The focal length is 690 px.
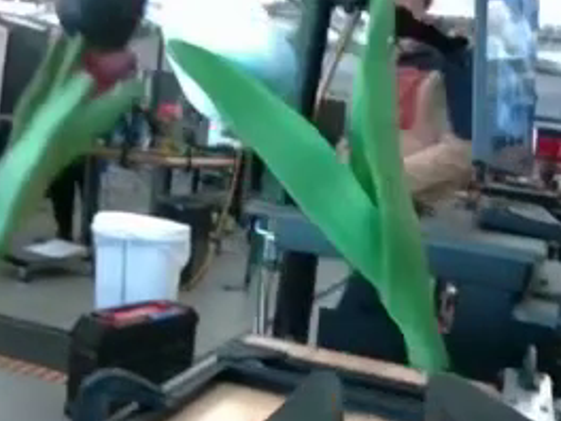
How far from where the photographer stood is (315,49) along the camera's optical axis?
3.658 feet

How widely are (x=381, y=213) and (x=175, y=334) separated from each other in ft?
7.94

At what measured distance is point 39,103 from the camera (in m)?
0.29

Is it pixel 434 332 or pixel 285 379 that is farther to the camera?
pixel 285 379

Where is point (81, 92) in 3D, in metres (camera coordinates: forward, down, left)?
(0.275, -0.045, 0.076)

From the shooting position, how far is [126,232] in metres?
3.10

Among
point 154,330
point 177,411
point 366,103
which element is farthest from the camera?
point 154,330

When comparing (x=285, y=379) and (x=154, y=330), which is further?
(x=154, y=330)

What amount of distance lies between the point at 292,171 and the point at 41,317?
3532 millimetres

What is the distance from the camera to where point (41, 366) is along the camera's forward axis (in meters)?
2.85

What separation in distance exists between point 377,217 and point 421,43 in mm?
1114

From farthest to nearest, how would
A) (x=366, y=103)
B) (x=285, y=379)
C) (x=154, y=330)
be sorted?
(x=154, y=330)
(x=285, y=379)
(x=366, y=103)

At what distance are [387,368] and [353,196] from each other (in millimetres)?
641

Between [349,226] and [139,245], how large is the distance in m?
2.97

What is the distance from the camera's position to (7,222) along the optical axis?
0.950 ft

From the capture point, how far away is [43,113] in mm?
287

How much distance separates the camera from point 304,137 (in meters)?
0.18

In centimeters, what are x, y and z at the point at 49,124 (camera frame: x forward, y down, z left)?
(28.1, -3.3, 9.0)

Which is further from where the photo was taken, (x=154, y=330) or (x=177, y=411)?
(x=154, y=330)

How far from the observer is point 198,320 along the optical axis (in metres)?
2.62

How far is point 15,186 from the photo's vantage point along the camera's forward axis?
28.8cm

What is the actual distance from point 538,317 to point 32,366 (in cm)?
241.7

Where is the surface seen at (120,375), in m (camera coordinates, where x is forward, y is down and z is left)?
(0.572, 0.138, 0.133)
